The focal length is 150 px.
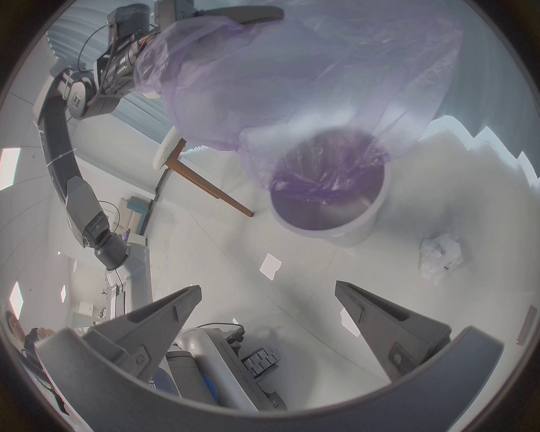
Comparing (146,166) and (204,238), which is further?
(146,166)

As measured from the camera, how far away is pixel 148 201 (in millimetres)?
2648

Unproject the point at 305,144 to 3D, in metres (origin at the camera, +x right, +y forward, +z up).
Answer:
(0.057, 0.220, 0.118)

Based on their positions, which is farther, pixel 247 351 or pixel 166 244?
pixel 166 244

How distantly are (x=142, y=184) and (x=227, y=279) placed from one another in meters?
3.323

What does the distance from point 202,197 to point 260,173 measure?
3.283 feet

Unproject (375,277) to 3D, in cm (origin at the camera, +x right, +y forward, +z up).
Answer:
(27.0, 30.9, -15.2)

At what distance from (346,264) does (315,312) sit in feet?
0.539

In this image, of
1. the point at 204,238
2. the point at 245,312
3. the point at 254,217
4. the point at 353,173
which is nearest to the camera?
the point at 353,173

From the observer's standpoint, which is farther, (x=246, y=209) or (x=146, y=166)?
(x=146, y=166)

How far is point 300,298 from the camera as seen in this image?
408 mm

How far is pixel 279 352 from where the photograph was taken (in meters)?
0.367

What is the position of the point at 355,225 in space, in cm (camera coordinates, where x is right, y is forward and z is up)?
(11.6, 18.1, -1.1)

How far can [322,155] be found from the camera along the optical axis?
0.227 meters

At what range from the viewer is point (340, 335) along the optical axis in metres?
0.299

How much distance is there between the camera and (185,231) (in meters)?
1.102

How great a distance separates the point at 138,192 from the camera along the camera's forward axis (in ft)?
7.829

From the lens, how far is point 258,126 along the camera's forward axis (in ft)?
0.628

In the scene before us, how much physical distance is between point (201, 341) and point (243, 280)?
0.297 meters

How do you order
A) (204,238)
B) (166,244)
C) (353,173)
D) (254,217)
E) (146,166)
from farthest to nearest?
(146,166) → (166,244) → (204,238) → (254,217) → (353,173)

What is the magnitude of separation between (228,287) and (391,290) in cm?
59.7

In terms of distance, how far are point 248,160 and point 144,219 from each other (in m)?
3.485

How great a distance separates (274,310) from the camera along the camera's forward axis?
0.440m
